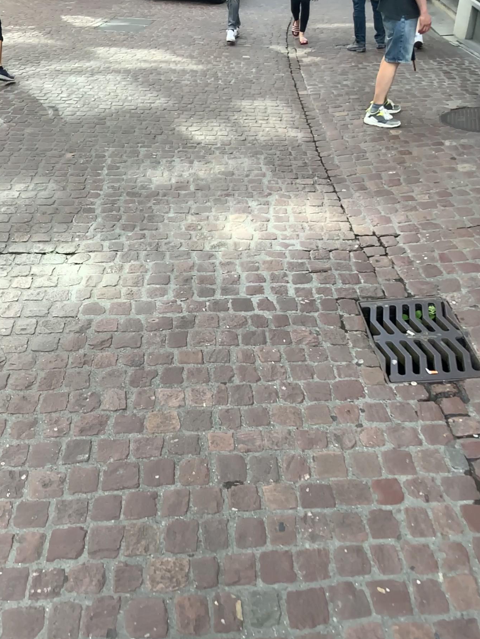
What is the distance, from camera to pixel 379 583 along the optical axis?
146 centimetres

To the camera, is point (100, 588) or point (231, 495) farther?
point (231, 495)

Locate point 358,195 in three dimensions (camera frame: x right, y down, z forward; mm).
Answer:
(705, -737, 3339)

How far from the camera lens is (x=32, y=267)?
2628 millimetres

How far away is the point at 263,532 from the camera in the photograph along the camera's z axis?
5.13 ft

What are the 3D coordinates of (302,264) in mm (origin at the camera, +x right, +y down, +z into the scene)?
(303, -265, 2716)

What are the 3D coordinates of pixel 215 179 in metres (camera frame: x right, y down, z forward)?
(-0.15, -0.87, 3.50)

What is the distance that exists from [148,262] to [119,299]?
1.06 ft

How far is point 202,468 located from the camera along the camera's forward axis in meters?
1.74

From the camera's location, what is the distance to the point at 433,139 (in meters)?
4.05

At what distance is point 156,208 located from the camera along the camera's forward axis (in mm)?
3140

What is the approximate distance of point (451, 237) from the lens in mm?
2860

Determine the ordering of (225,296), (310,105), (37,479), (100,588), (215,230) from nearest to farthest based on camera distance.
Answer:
(100,588), (37,479), (225,296), (215,230), (310,105)

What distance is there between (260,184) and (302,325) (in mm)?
1415

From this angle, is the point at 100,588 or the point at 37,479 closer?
the point at 100,588

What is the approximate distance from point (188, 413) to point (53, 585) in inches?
26.4

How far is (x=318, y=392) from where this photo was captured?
203 cm

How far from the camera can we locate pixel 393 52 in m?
3.88

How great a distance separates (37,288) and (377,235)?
1706mm

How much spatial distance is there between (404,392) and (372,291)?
650 millimetres

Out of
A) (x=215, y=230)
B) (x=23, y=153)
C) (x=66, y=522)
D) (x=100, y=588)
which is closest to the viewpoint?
(x=100, y=588)

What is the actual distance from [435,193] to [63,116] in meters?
2.95

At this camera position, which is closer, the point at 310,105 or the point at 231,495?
the point at 231,495
